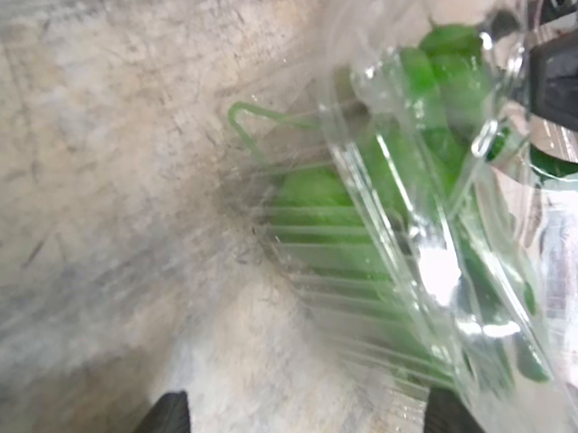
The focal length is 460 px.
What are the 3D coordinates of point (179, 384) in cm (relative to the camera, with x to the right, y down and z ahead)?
(-2.5, 3.5, 11.2)

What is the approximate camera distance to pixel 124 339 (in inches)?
4.04

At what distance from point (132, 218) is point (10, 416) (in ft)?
0.128

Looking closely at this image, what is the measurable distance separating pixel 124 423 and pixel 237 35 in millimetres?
94

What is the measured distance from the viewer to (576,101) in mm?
105

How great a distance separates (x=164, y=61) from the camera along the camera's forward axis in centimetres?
11.1

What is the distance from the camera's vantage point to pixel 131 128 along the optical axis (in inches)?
4.10

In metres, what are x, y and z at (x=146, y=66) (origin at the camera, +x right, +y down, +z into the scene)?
(-0.033, -0.034, 0.107)

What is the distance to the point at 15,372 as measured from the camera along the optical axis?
3.44 inches

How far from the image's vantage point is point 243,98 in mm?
130

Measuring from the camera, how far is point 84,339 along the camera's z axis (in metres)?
0.096

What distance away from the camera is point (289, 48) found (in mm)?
145

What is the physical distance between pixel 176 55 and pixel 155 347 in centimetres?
6.5

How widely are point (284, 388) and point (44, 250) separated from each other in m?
0.076

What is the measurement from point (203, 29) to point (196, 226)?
4.9cm

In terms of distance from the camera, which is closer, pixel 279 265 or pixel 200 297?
pixel 200 297

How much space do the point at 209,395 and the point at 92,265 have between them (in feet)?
0.140

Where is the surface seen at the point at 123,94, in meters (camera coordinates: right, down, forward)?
(-0.037, -0.026, 0.103)

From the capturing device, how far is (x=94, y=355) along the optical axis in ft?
0.320
